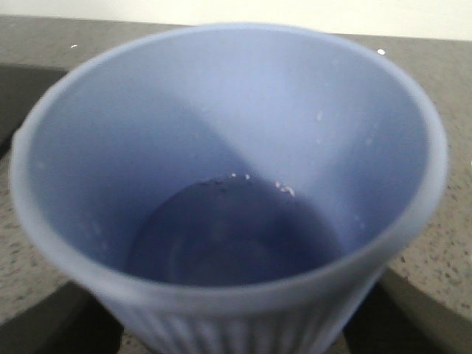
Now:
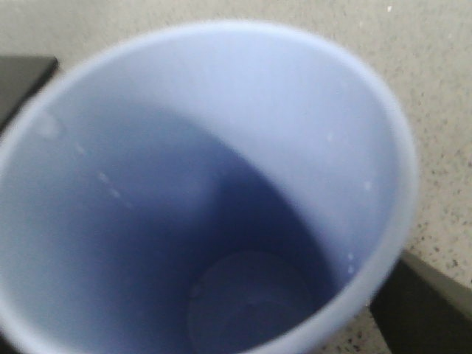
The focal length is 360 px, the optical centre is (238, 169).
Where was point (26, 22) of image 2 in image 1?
[25, 37]
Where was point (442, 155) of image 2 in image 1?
[450, 170]
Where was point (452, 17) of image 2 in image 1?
[433, 61]
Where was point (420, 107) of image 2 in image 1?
hidden
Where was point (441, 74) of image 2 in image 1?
[434, 105]
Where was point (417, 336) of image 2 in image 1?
on the gripper
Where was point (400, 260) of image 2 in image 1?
on the gripper
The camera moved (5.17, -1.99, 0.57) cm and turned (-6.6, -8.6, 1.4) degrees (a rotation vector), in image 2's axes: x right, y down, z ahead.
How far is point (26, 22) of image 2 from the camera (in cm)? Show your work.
In image 1: (25, 37)
Lens distortion: small
With the camera's turn undone = (25, 37) rotated by (6.6, 8.6, -1.4) degrees = (81, 4)
Shift in x = 81 - 26 = 55 px
Pixels from centre = 81 - 238 = -157 px
Depth = (focal length · move right - pixels from centre · move ahead) / shift = (360 · 5.17 - (-157) · 0.57) / 55 = (1861.2 - (-89.49)) / 55 = 1950.69 / 55 = 35.5 cm
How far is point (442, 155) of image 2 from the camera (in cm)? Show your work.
In image 1: (450, 170)
Lens distortion: small
With the camera's turn undone = (450, 170) rotated by (6.6, 8.6, -1.4) degrees = (532, 120)
Shift in x = 532 - 442 = 90 px
Pixels from centre = 532 - 238 = 294 px
Depth = (focal length · move right - pixels from centre · move ahead) / shift = (360 · 5.17 - 294 · 0.57) / 90 = (1861.2 - 167.58) / 90 = 1693.62 / 90 = 18.8 cm
